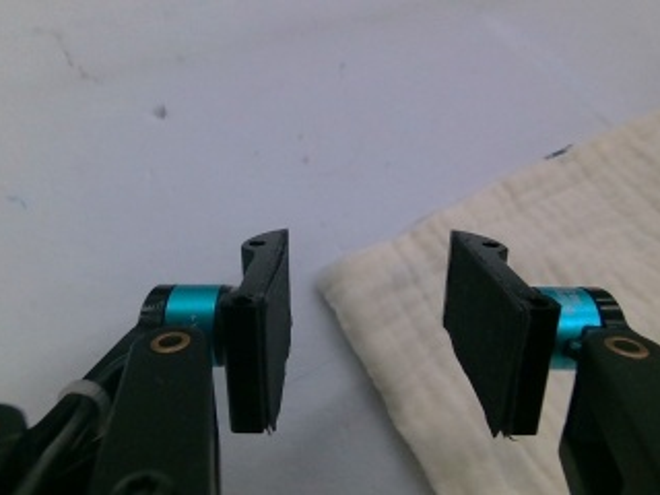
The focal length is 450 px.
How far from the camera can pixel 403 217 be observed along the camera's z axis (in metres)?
0.163

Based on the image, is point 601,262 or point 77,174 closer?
point 77,174

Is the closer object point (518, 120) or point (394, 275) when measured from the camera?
point (394, 275)

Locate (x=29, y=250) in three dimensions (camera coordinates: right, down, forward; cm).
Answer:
(-9.0, 0.1, 13.1)

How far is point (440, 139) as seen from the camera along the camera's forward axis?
7.50 inches

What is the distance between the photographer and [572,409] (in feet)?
0.236

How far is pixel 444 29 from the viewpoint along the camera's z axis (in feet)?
0.805

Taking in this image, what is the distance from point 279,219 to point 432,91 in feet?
0.353

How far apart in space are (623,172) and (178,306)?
21.2cm

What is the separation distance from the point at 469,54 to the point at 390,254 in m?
0.144

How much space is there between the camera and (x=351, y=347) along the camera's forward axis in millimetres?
133

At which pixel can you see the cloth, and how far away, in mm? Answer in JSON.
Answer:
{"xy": [611, 269], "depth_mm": 169}

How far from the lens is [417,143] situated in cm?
18.7

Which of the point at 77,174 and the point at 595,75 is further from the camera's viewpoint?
the point at 595,75

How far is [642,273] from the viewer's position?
17.2 cm

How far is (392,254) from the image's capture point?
15.3 cm

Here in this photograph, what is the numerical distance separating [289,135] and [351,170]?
0.029 metres

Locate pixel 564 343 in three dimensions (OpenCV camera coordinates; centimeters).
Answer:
(4.0, 1.6, 7.6)
